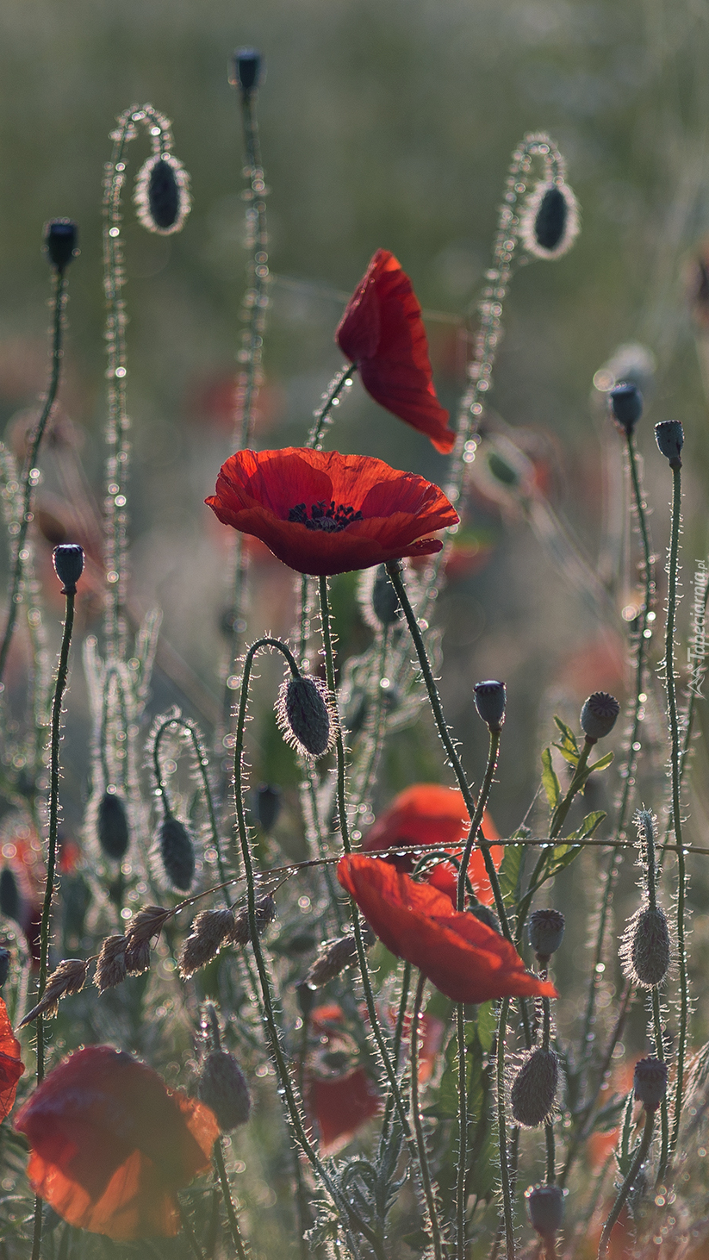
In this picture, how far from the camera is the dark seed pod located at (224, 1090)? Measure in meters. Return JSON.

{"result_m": 0.442}

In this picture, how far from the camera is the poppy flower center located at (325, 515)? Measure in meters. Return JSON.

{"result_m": 0.504}

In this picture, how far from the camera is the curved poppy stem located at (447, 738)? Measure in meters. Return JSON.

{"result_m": 0.440}

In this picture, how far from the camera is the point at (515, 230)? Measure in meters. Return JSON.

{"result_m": 0.611}

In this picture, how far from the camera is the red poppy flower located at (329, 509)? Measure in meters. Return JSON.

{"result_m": 0.504}

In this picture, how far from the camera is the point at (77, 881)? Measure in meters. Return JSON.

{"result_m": 0.586}

